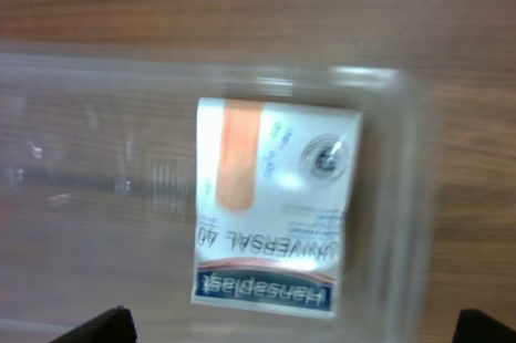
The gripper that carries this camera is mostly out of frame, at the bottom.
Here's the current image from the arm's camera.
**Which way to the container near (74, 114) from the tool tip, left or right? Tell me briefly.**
The container near (74, 114) is positioned to the gripper's left.

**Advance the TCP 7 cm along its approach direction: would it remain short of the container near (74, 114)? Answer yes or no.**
Yes

